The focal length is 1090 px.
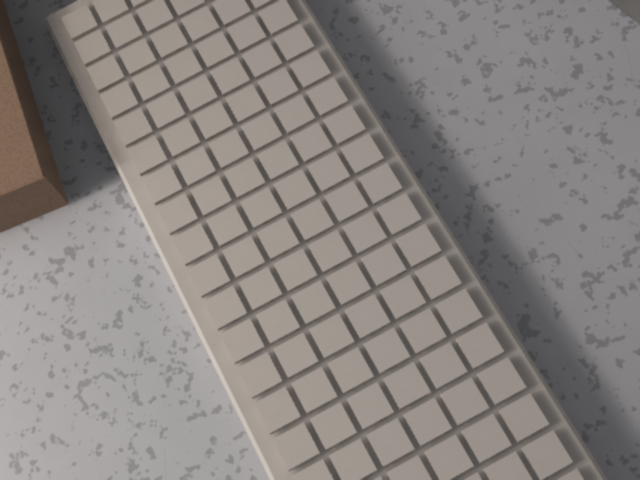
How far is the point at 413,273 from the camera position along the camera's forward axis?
0.52m

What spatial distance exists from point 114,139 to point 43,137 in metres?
0.04

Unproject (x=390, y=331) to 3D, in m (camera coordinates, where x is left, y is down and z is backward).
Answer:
(-0.033, 0.042, -0.503)

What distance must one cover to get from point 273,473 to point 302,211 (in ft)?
0.42

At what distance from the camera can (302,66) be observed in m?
0.56

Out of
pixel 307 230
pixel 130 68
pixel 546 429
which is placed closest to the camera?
pixel 546 429

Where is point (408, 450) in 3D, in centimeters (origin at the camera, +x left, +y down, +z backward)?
(-3.9, 9.3, -48.1)

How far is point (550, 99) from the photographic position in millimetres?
555

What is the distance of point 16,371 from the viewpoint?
21.29 inches

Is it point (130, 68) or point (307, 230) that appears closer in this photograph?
point (307, 230)

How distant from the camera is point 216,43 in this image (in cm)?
57.6

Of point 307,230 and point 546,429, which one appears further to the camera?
point 307,230

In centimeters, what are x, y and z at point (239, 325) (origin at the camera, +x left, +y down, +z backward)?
(3.8, 4.0, -51.5)

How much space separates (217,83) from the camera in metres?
0.57

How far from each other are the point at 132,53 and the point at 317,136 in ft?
0.38

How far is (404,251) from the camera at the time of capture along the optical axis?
517 mm

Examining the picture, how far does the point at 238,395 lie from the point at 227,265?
6.5 centimetres

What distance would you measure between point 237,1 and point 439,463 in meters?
0.27

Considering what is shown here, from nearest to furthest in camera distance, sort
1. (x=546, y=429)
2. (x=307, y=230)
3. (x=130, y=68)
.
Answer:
(x=546, y=429) → (x=307, y=230) → (x=130, y=68)

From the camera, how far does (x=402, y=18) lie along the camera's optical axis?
23.06 inches

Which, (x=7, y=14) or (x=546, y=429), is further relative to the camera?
(x=7, y=14)

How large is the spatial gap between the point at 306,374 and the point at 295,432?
1.11 inches

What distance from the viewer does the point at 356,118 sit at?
0.55 metres
